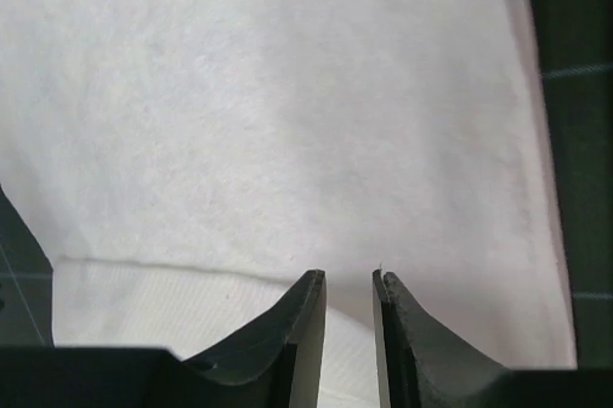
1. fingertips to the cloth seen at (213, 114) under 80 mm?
nope
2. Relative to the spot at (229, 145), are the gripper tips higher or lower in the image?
lower
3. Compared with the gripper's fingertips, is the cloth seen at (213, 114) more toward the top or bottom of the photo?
top
